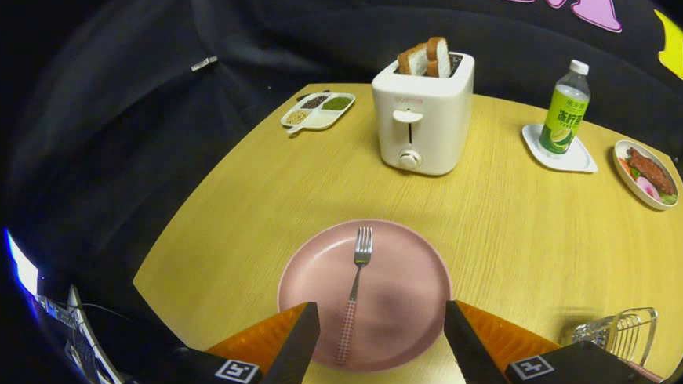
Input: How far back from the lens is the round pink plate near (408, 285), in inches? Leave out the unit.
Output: 10.5
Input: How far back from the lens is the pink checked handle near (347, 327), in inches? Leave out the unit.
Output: 9.7
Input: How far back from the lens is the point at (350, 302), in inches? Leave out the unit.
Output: 10.6
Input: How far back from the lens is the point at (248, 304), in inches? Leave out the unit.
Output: 11.9
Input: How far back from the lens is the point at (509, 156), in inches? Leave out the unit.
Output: 15.0
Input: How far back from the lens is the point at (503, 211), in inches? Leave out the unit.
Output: 12.2
